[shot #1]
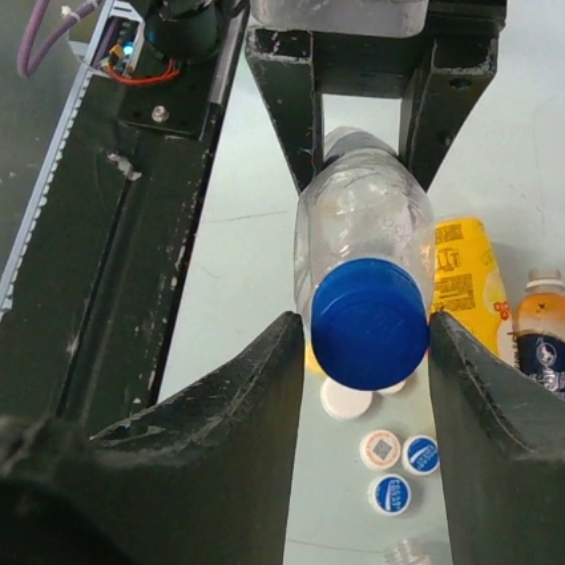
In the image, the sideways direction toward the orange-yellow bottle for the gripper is right.
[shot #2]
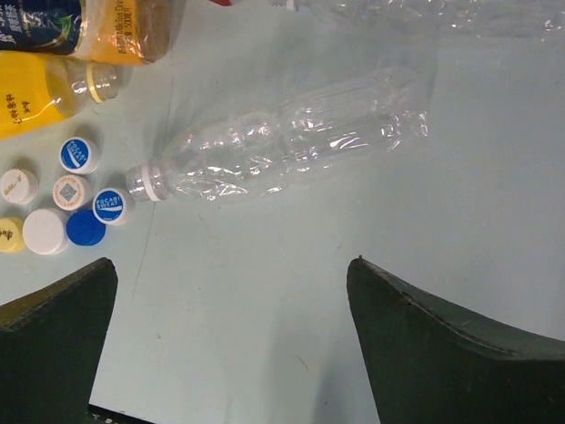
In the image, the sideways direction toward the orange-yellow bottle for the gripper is left.
